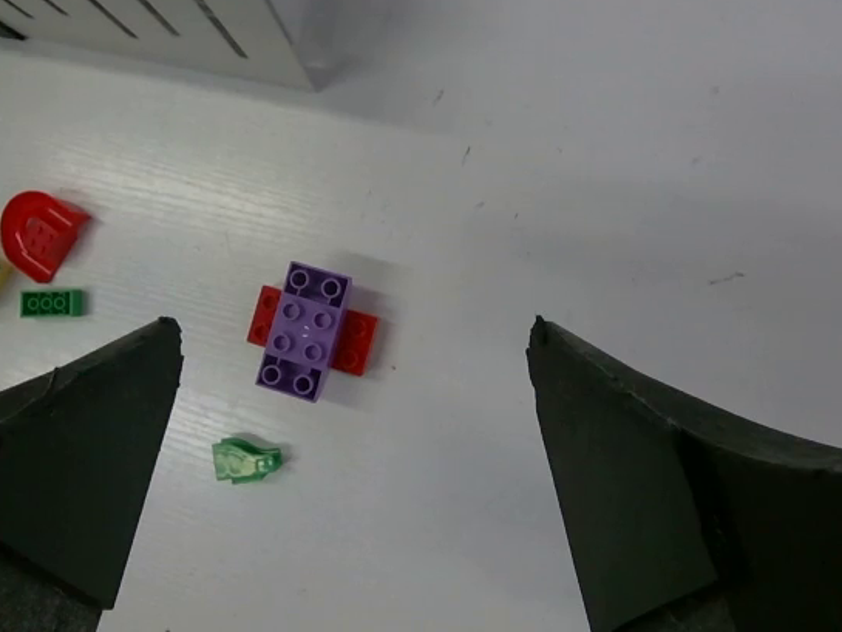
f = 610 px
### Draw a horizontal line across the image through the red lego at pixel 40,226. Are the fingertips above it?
No.

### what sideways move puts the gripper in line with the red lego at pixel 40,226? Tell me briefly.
Approximately 184 mm to the left.

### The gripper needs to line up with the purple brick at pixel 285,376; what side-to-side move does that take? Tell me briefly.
Close to 39 mm to the left.

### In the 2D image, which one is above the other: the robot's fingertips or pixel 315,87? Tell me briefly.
In the 2D image, pixel 315,87 is above the robot's fingertips.

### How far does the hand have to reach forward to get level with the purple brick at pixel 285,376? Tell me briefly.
The purple brick at pixel 285,376: 65 mm.

